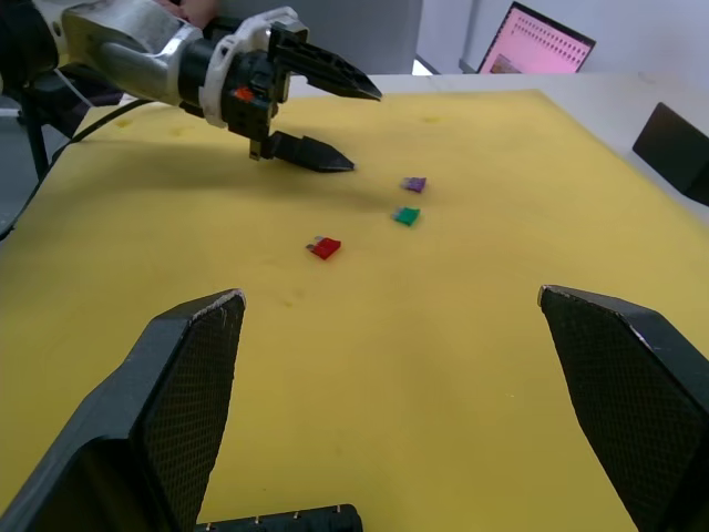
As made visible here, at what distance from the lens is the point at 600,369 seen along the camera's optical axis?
0.079 metres

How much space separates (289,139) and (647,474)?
37.1 cm

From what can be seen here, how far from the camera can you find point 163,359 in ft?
0.212

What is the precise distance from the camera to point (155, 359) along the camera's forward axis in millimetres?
65

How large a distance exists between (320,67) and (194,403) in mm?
300

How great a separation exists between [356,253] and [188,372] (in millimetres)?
249

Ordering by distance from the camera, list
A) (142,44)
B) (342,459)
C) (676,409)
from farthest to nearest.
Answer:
(142,44)
(342,459)
(676,409)

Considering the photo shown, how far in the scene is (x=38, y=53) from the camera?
31.1 centimetres

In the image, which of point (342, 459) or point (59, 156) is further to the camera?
point (59, 156)

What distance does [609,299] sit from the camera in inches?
3.33

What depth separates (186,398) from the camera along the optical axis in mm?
69

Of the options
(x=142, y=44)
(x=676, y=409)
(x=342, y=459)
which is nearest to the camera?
(x=676, y=409)

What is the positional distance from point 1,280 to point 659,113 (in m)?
0.644

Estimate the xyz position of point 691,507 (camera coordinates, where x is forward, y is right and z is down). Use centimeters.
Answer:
(6.2, 4.9, 3.5)

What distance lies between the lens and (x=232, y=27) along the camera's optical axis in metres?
0.373

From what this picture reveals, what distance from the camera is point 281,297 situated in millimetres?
277

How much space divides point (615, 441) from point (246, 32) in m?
0.340

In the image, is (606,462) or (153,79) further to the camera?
(153,79)

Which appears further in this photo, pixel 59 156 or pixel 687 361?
pixel 59 156

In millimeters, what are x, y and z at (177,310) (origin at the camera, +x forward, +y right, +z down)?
(80, -33, 9)

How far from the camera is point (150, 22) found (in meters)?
0.320

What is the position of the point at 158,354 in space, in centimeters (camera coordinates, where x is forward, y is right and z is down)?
(6.6, -3.0, 1.4)
